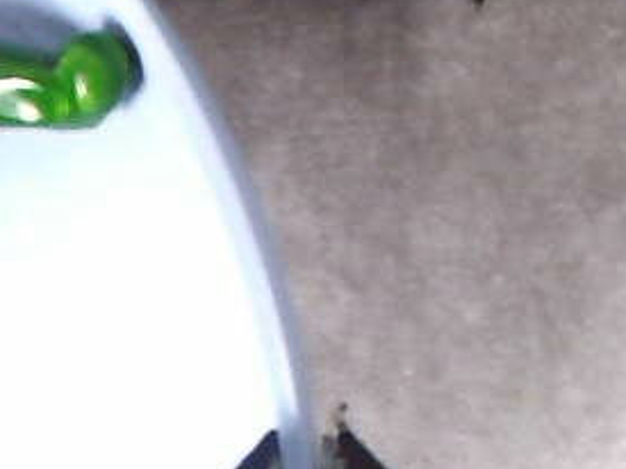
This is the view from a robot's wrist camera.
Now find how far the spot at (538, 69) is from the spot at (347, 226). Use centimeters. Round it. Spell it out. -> Five centimetres
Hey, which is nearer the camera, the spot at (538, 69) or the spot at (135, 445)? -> The spot at (135, 445)
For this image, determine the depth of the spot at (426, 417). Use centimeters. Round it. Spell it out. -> Twenty-one centimetres
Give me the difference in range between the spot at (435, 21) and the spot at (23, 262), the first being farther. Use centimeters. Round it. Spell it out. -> Four centimetres
